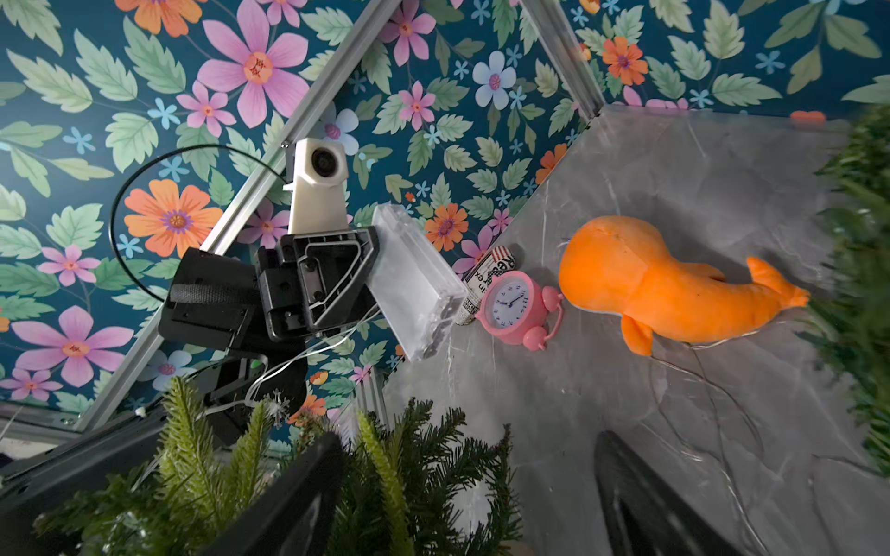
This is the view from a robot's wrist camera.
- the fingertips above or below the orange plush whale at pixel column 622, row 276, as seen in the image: Below.
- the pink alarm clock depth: 48.7 centimeters.
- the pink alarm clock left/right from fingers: Right 8.8 centimeters.
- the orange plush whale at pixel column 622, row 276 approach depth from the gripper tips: 23.3 centimeters.
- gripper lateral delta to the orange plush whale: Right 17.1 centimeters.
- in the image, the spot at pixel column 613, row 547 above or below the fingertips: Below.
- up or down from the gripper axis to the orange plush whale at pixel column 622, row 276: Down.
